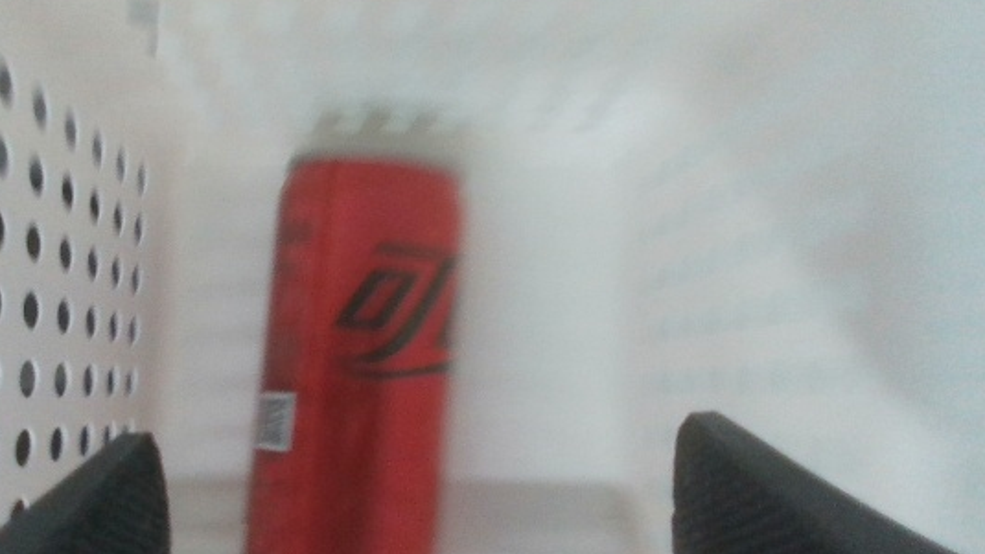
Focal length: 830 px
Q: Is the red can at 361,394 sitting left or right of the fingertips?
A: Left
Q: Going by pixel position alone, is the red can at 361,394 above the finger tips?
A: Yes
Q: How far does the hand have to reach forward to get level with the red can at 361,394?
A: 4.1 inches
